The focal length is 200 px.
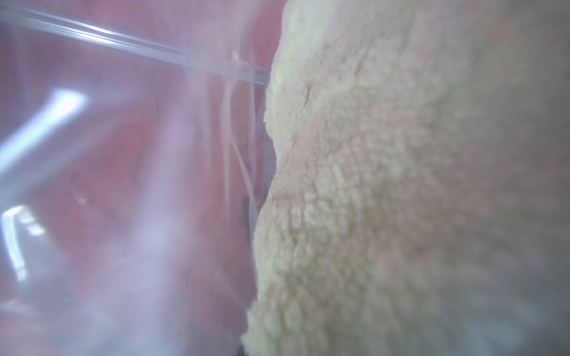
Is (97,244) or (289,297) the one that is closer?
(289,297)

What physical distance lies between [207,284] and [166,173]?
29.1 cm

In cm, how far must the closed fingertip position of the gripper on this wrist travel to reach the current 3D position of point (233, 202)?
50.2

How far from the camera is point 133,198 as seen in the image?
1.601 feet

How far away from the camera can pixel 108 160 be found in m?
0.481

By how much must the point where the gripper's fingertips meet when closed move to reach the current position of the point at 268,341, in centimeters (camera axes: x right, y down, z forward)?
(-0.4, -0.6, -3.7)

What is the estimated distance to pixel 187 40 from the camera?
0.520 meters

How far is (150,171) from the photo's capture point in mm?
509

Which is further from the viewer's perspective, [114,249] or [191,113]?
[191,113]

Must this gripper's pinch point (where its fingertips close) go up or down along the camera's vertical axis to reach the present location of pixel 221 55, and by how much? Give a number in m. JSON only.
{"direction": "up", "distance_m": 0.370}

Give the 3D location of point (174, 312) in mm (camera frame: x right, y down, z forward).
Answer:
(-262, 311, 486)

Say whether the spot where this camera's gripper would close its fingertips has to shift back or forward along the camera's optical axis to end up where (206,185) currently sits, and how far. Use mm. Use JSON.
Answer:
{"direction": "forward", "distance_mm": 461}

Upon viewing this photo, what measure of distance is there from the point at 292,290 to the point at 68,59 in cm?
72.7

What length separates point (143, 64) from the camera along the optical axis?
540mm

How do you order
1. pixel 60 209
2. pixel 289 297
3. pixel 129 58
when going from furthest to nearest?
pixel 129 58 → pixel 60 209 → pixel 289 297

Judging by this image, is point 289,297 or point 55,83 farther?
point 55,83

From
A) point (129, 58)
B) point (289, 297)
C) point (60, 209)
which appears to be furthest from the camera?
point (129, 58)

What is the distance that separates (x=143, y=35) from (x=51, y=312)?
0.612 metres

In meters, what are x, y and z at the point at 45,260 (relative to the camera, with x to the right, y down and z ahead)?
(-0.492, 0.166, 0.414)

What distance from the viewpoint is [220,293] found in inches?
20.85

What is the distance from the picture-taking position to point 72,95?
0.473 m

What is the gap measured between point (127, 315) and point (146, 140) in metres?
0.385

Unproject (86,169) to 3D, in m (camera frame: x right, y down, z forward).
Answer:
(-0.452, -0.013, 0.462)

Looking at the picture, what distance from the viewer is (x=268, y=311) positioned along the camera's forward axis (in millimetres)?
63

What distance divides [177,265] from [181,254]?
0.079 ft

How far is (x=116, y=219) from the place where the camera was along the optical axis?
469 millimetres

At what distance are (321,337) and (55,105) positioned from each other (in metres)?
0.694
